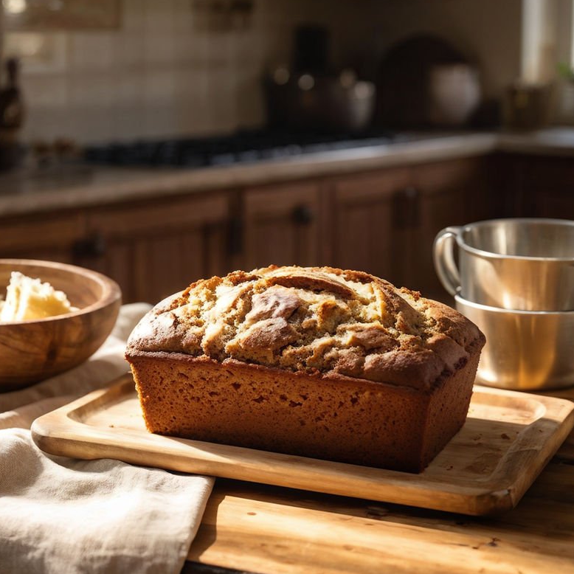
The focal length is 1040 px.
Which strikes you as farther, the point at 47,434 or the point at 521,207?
the point at 521,207

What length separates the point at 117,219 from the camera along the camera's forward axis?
8.62 feet

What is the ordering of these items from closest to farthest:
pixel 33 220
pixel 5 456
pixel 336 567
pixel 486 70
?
pixel 336 567 → pixel 5 456 → pixel 33 220 → pixel 486 70

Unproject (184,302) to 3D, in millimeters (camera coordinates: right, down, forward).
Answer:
(-106, 16, 1071)

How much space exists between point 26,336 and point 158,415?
193 mm

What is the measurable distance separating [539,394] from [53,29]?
7.87 feet

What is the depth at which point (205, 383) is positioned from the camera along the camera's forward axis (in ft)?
3.28

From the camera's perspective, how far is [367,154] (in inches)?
131

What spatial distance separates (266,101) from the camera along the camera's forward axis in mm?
4073

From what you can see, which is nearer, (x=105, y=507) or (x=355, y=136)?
(x=105, y=507)

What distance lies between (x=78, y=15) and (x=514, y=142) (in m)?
1.63

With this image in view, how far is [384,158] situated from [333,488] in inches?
101

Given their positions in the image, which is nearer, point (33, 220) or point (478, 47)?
point (33, 220)

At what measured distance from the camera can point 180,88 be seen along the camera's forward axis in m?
3.73

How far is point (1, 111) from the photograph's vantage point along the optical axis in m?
2.78

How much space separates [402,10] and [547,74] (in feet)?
2.30

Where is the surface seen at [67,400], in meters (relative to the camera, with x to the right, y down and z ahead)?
(-0.24, 0.12, 1.14)

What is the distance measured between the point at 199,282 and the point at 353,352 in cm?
21

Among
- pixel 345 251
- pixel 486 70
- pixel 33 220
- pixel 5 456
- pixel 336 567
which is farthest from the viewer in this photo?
pixel 486 70

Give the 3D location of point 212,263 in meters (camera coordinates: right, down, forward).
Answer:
(-0.21, -0.07, 2.93)

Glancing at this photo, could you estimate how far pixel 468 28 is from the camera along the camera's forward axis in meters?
4.41

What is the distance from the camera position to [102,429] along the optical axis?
1.02 metres

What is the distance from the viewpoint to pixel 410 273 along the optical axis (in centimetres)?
369
